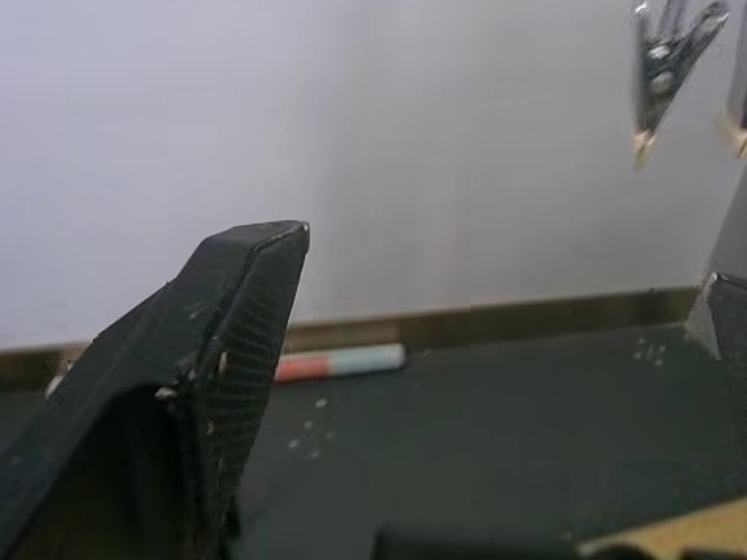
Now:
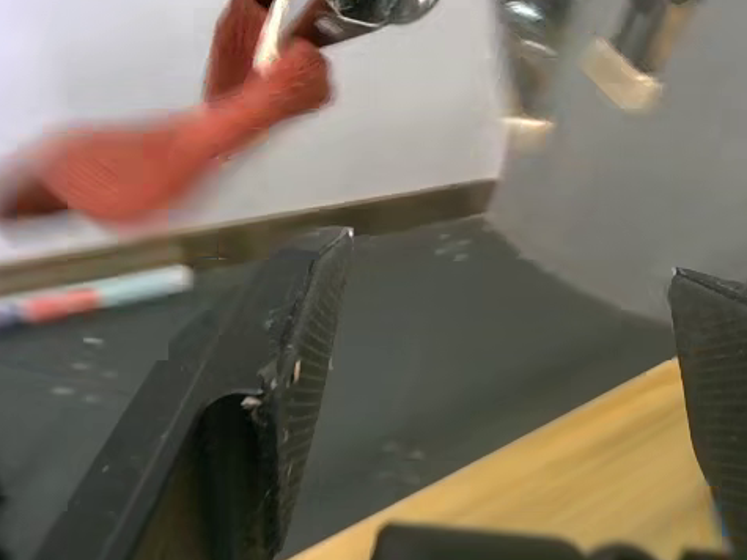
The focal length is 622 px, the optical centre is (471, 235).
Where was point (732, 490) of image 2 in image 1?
on the gripper
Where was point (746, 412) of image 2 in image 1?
on the gripper
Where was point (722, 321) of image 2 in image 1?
on the gripper
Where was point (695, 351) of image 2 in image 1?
on the gripper
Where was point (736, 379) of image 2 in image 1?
on the gripper
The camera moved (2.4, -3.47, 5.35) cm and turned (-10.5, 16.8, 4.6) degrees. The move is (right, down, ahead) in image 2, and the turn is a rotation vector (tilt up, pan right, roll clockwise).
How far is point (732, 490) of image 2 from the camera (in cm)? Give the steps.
Same point in image 1: it moves with the camera, so can't triangulate
Depth by eye ~ 8.0 cm
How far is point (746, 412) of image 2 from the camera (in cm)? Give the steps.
Same point in image 1: it moves with the camera, so can't triangulate
Depth by eye ~ 7.8 cm
